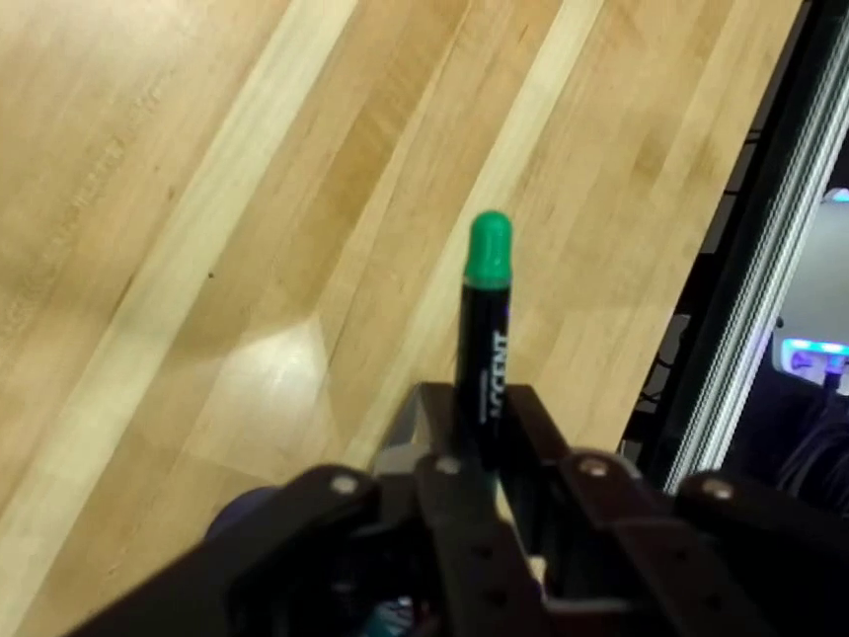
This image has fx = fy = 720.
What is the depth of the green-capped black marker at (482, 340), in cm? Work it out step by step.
Real size ≈ 1.0 cm
Opposite edges: (458, 339), (508, 342)
Size in pixels = √((508 - 458)² + (342 - 339)²) = 50 px
Depth = focal length × real size / size in pixels = 720 × 1.0 / 50 = 14.4 cm
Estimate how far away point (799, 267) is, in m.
0.647
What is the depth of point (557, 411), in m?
0.443
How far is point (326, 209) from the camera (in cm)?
33.6
